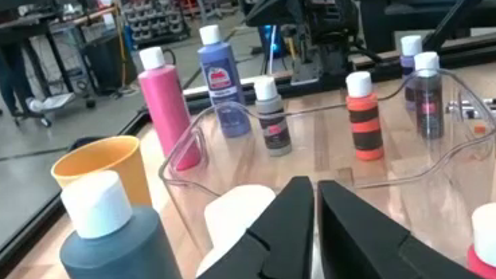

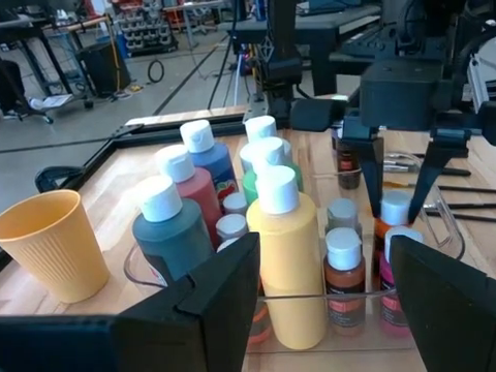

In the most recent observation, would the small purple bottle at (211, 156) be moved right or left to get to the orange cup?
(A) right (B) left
B
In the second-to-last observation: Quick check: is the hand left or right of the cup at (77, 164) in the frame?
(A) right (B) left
A
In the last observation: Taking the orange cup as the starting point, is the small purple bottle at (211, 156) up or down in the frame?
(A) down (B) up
B
